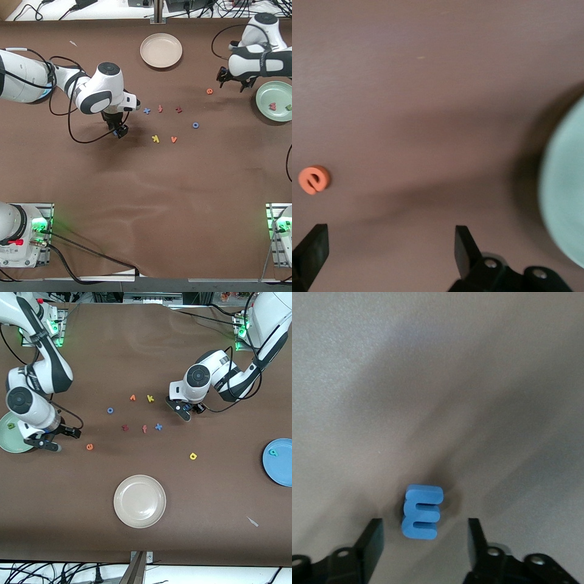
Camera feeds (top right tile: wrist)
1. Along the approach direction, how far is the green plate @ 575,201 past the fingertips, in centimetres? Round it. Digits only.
5
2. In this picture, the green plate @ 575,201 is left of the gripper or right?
right
